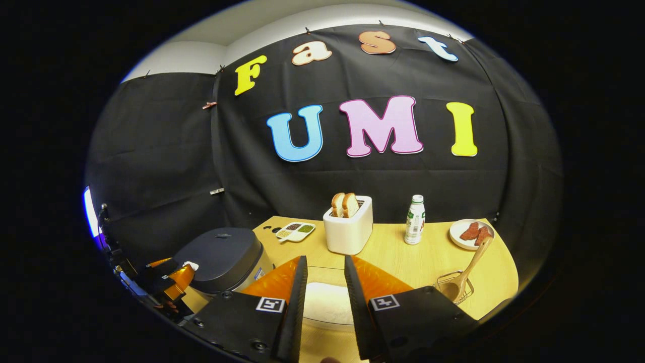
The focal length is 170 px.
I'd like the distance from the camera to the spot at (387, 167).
71.8 centimeters
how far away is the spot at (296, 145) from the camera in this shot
81.0 centimeters
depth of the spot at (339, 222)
47.9 centimeters
